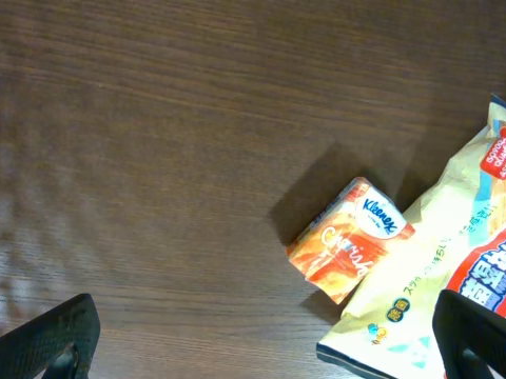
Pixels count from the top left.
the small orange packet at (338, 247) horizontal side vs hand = right
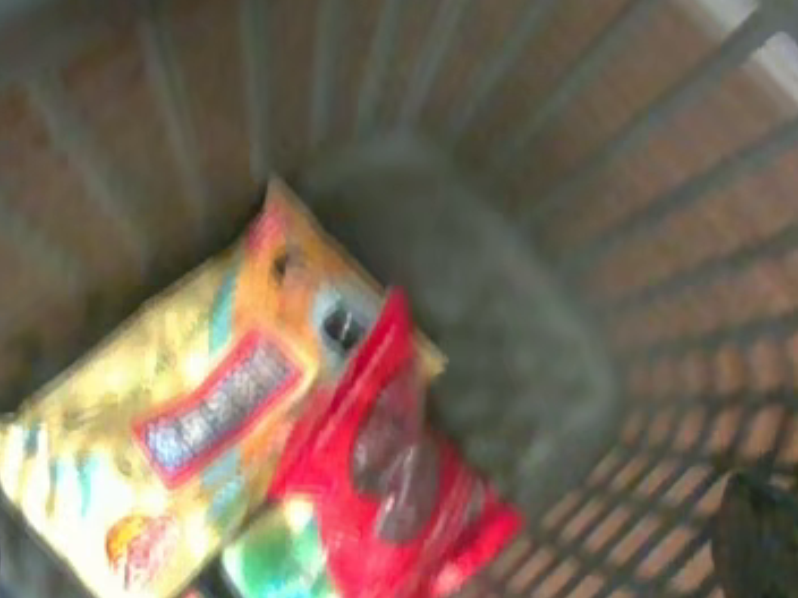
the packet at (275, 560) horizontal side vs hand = left
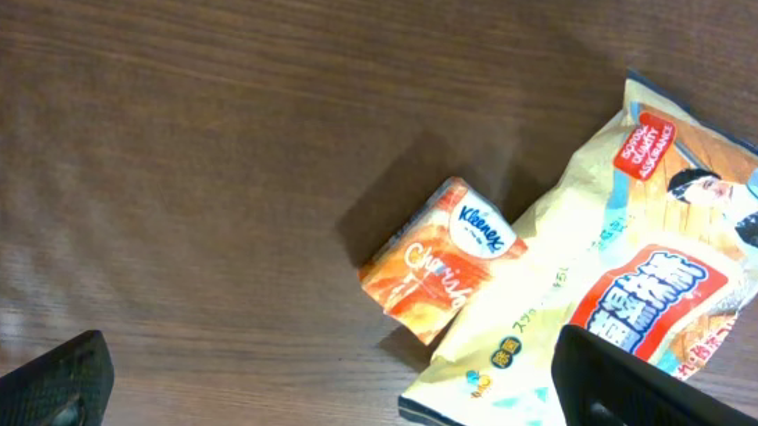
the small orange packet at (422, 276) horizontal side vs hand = right
